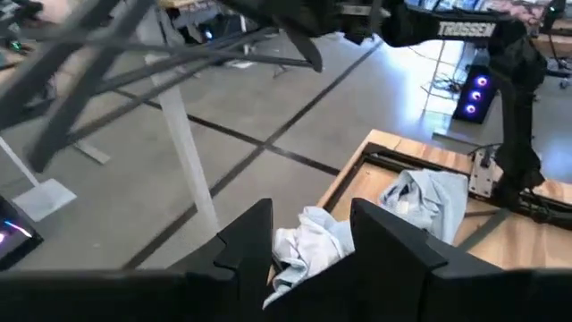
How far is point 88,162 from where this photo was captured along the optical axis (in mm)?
2307

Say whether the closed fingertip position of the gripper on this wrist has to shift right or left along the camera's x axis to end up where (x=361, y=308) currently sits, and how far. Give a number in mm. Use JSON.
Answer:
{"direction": "right", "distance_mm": 120}

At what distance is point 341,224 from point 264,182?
1.394 m

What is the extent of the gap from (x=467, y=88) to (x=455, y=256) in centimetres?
282.7

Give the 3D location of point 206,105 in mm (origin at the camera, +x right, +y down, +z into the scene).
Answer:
(-832, -598, 2963)

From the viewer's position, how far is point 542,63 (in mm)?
513

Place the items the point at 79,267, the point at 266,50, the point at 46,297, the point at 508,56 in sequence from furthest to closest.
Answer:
the point at 266,50
the point at 79,267
the point at 508,56
the point at 46,297

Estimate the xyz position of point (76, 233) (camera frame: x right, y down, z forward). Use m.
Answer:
(-1.299, 0.427, 1.757)

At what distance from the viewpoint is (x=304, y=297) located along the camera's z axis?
52.4cm

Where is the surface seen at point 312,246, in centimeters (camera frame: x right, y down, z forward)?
(5.0, 17.1, 59.6)

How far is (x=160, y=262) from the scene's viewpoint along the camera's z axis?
1576mm

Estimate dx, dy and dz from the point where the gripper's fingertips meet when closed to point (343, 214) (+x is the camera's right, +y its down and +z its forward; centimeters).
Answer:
(13.1, 10.9, 62.4)

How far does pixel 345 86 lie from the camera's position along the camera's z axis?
10.396ft

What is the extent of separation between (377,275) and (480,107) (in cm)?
286.0

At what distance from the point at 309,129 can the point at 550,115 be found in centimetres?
211.9

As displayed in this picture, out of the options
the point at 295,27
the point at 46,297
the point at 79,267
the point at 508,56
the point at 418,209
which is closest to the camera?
the point at 46,297

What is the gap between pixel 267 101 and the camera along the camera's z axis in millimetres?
2962

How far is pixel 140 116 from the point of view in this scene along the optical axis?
2.843 meters

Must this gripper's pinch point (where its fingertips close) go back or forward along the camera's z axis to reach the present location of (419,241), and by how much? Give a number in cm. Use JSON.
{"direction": "back", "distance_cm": 3.9}

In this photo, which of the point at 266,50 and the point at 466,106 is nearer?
the point at 466,106

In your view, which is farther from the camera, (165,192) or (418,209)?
(165,192)

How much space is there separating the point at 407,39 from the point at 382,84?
2.930 meters

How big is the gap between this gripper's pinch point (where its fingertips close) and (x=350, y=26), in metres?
0.333

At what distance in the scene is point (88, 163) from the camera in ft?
7.534

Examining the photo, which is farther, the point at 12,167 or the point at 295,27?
the point at 12,167

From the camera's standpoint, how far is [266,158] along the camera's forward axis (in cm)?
223.9

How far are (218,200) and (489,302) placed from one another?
6.402 feet
